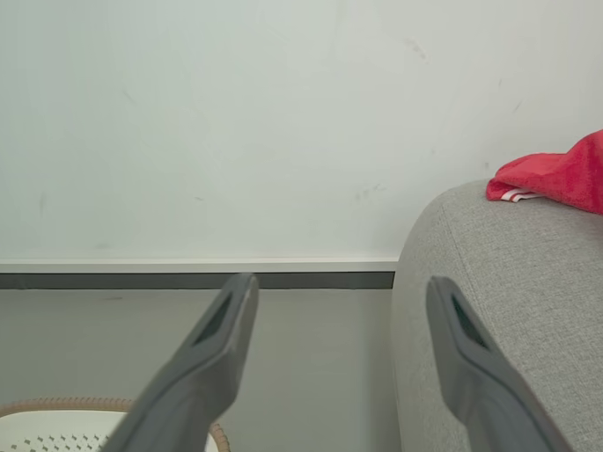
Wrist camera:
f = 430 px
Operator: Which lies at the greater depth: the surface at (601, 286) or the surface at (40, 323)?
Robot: The surface at (40, 323)
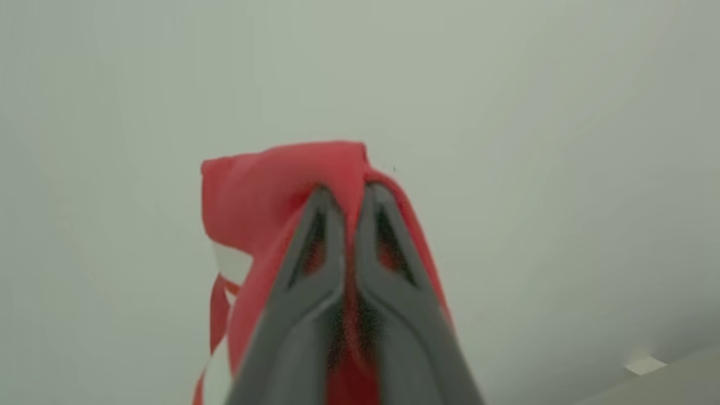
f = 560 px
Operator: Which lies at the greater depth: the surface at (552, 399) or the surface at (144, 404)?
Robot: The surface at (552, 399)
